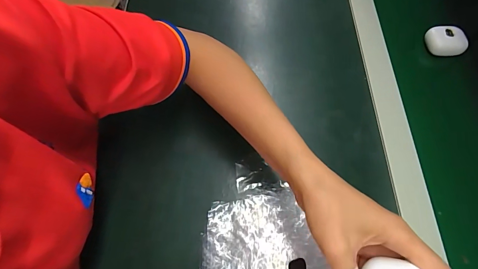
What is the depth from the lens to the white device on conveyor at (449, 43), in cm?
46.2
